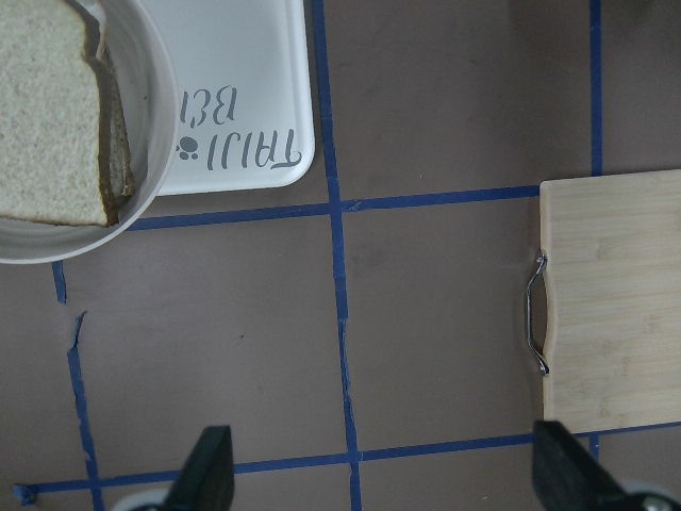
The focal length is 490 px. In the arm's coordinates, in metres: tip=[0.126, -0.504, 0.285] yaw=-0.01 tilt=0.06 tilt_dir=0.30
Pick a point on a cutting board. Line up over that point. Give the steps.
Cutting board: pixel (611, 228)
Going straight down, the gripper lands at: (339, 289)
Gap right in the picture ≈ 0.243 m
Gap up in the picture ≈ 0.049 m
Picture right, in the arm's axes = (cos(yaw), sin(yaw)) = (cos(-0.01), sin(-0.01)) = (1.000, -0.010)
Picture up, in the arm's axes = (-sin(yaw), cos(yaw)) = (0.010, 1.000)
Move = gap right × picture right + gap up × picture up = 0.243 × (1.000, -0.010) + 0.049 × (0.010, 1.000) = (0.243, 0.047) m
Goal = tip + move = (0.126, -0.504) + (0.243, 0.047) = (0.369, -0.457) m
Length of the move = √(0.243² + 0.047²) = 0.248 m
Lined up to begin with (within 0.02 m)? 0.248 ≥ 0.02, so no
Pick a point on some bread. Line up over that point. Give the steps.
Bread: pixel (62, 122)
Going straight down, the gripper lands at: (339, 289)
Gap right in the picture ≈ -0.157 m
Gap up in the picture ≈ 0.124 m
Picture right, in the arm's axes = (cos(yaw), sin(yaw)) = (cos(-0.01), sin(-0.01)) = (1.000, -0.010)
Picture up, in the arm's axes = (-sin(yaw), cos(yaw)) = (0.010, 1.000)
Move = gap right × picture right + gap up × picture up = -0.157 × (1.000, -0.010) + 0.124 × (0.010, 1.000) = (-0.156, 0.126) m
Goal = tip + move = (0.126, -0.504) + (-0.156, 0.126) = (-0.030, -0.378) m
Length of the move = √((-0.156)² + 0.126²) = 0.201 m
Lined up to begin with (within 0.02 m)? 0.201 ≥ 0.02, so no
